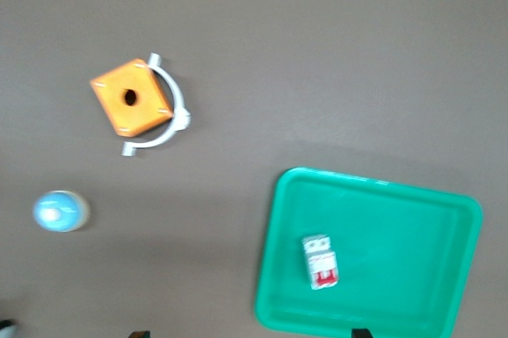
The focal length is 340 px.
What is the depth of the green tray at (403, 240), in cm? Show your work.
True size: about 32.4 cm
Edges: (266, 244), (466, 279)
Size in pixels = sqrt((466 - 266)^2 + (279 - 244)^2) = 203 px
Distance = focal length * true size / size in pixels = 340 * 32.4 / 203 = 54.3 cm
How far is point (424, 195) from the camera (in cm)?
52.3
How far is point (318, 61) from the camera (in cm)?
50.2
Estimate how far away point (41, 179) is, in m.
0.510
